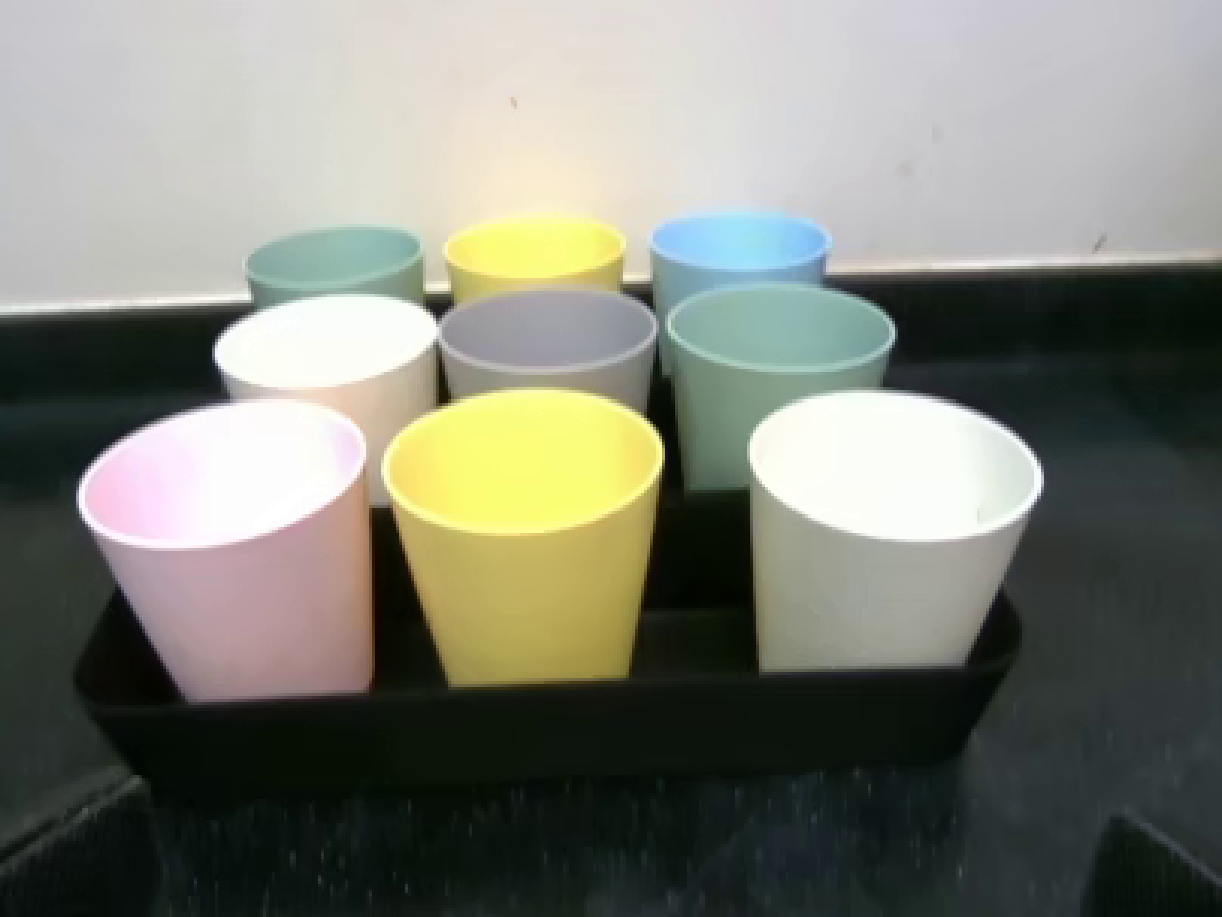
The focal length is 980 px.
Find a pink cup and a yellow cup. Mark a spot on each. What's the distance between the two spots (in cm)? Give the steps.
Pink cup: at (219, 500), depth ≈ 29.9 cm
Yellow cup: at (521, 470), depth ≈ 30.3 cm
Gap across the image ≈ 9.3 cm
Depth gap = 30.3 − 29.9 = 0.4 cm
Straight-line distance = √(gap across the image² + depth gap²) = √(9.3² + 0.4²) = 9.3 cm
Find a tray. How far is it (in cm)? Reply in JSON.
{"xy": [697, 715], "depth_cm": 27.1}
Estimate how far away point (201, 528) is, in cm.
29.7
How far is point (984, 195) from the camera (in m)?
0.48
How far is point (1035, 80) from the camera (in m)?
0.45
